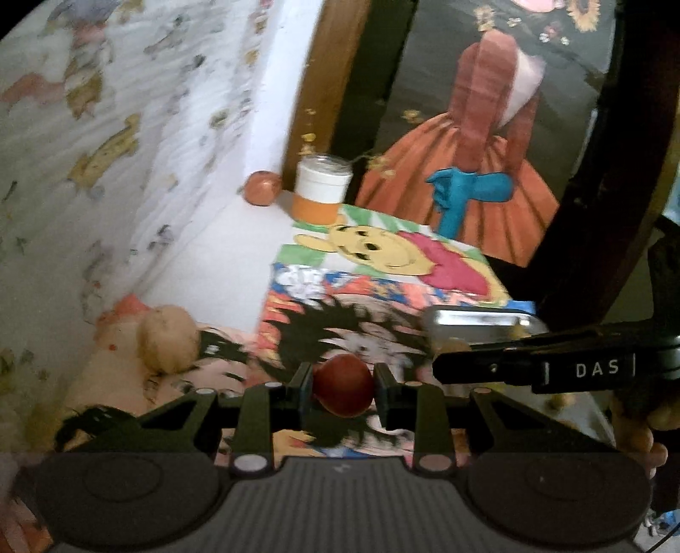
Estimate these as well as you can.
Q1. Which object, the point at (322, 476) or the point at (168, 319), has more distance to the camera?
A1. The point at (168, 319).

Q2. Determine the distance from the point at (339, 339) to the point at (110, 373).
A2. About 0.216 m.

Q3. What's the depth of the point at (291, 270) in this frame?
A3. About 0.383 m.

